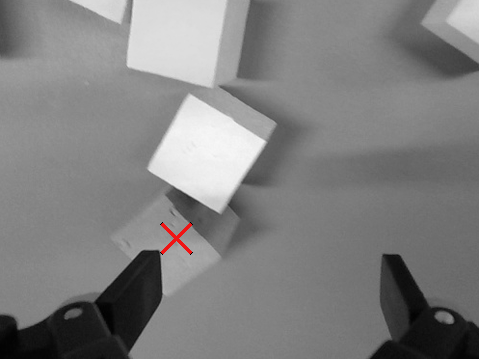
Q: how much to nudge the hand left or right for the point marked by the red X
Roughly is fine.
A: left: 76 mm
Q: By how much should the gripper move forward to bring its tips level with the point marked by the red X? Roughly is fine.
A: 106 mm
